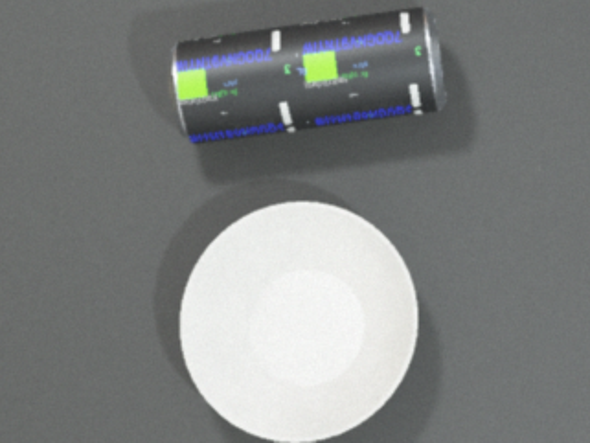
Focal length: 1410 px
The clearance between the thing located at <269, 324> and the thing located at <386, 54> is 39 millimetres.
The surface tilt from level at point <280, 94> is 35°.
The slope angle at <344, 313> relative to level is 0°.
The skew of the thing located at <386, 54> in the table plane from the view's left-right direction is 6°.
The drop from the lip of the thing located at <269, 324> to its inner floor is 29 millimetres.
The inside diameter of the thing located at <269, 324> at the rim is 111 millimetres.
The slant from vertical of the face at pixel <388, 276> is 42°.
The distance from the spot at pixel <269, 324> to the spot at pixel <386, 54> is 148 millimetres.
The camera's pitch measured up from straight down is 15°.
